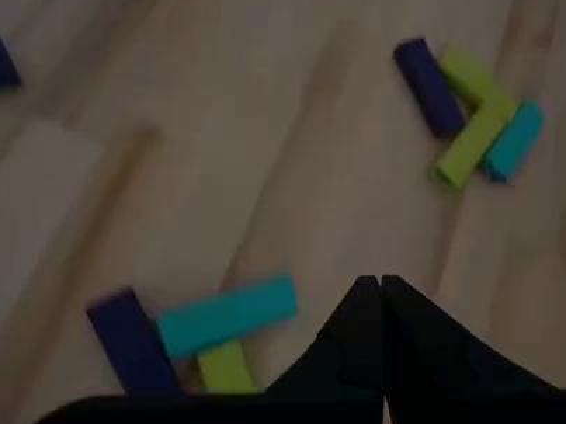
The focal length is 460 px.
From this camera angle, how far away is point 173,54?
302 mm

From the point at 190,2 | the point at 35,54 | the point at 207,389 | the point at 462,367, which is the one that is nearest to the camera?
the point at 462,367

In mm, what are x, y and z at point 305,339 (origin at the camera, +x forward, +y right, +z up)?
(279, 14, -78)

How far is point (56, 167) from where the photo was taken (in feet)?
0.885

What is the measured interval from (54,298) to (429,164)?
254mm

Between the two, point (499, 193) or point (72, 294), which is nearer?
point (72, 294)

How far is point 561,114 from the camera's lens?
375 mm

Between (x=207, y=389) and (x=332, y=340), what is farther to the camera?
(x=207, y=389)

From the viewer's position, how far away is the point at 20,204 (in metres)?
0.262

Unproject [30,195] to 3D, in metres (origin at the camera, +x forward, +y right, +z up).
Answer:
(0.264, -0.136, 0.009)

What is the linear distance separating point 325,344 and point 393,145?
0.276 m

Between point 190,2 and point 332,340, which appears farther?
point 190,2

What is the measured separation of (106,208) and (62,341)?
0.074 m

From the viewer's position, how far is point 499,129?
13.28 inches

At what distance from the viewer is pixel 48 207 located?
10.40 inches

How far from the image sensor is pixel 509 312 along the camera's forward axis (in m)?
0.318

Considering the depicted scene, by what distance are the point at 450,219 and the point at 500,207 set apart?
0.050 metres

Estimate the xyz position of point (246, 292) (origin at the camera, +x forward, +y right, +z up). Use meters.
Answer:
(0.262, -0.020, -0.046)

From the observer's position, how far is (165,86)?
296mm

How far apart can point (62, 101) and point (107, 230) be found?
80 mm

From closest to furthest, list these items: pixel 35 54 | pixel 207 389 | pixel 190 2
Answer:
pixel 207 389
pixel 35 54
pixel 190 2

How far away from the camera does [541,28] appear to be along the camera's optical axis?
1.289ft

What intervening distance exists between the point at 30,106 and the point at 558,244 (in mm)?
381
